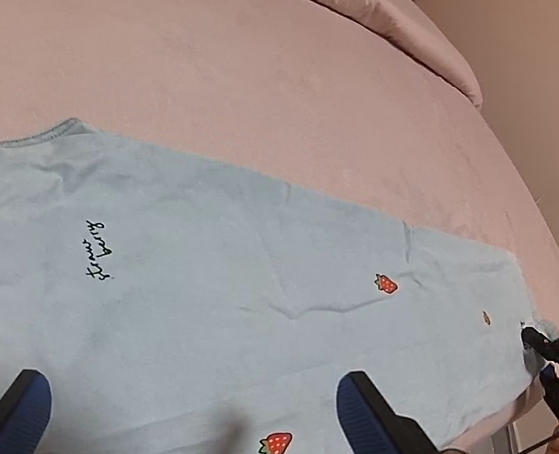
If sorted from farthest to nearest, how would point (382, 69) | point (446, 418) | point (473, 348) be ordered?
point (382, 69) → point (473, 348) → point (446, 418)

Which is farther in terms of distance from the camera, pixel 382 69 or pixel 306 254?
pixel 382 69

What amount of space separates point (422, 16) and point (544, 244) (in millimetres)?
563

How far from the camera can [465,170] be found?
0.523m

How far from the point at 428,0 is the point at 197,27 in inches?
54.65

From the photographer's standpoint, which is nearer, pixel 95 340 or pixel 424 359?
pixel 95 340

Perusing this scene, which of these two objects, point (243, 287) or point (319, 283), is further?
point (319, 283)

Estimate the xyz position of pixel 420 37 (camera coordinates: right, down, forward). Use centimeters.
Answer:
(29.2, -37.4, 71.8)

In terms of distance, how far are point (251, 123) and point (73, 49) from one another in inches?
5.55

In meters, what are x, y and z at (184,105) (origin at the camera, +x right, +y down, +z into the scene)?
(-0.062, -0.085, 0.266)

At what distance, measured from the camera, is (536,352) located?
1.136 feet

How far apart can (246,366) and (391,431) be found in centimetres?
10.3

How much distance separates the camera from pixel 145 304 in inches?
6.50

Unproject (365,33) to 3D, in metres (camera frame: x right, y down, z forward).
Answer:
(0.166, -0.346, 0.669)

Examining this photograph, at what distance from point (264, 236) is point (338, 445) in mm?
116

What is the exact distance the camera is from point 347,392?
0.348ft

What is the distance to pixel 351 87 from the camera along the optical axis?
0.453m

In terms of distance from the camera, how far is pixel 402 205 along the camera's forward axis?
0.350 meters

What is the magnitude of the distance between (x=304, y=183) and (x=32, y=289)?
194 mm

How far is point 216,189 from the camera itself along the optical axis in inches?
8.74

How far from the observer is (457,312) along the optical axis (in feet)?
0.983

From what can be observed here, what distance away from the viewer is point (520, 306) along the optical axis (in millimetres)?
376

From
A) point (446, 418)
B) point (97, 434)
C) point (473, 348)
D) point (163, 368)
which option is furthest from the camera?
point (473, 348)
